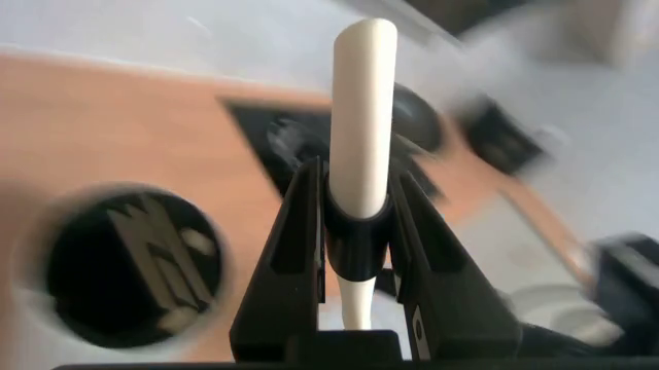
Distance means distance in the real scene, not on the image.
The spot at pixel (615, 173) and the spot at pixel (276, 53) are 48.9 in apart.
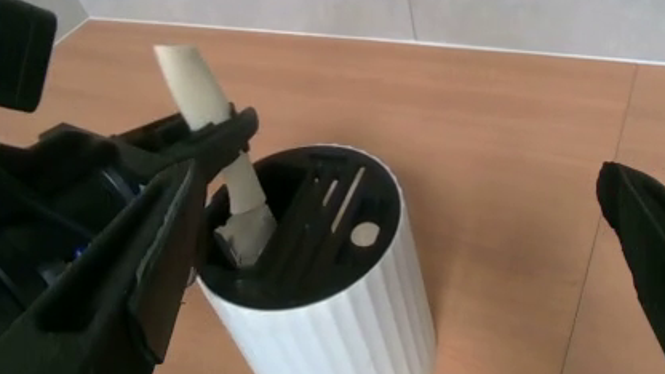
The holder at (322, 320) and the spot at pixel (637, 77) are 20.3 in apart.
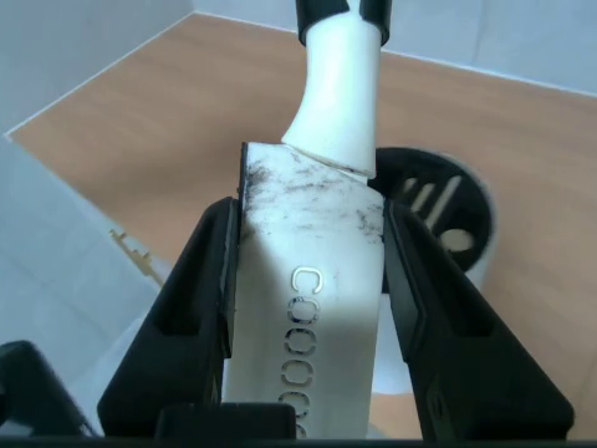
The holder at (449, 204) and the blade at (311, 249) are 8.7 in apart.
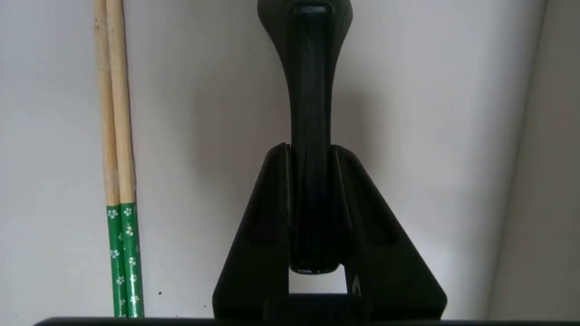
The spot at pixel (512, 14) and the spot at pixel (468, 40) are 1.1 in apart.
